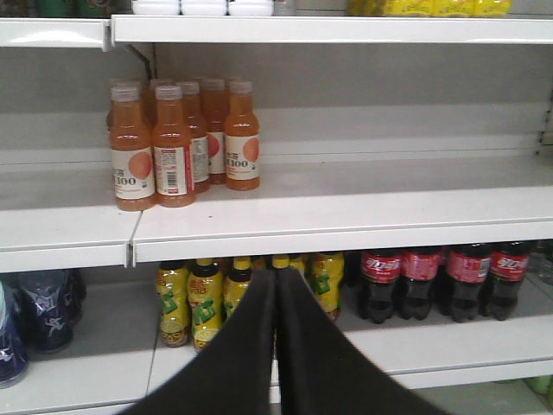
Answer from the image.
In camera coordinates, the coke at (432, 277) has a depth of 875 mm.
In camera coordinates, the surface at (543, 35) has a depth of 577 mm.
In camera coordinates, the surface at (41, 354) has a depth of 814 mm.
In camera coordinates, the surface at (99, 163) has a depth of 903 mm.
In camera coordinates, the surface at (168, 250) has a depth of 622 mm.
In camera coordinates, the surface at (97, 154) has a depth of 899 mm.
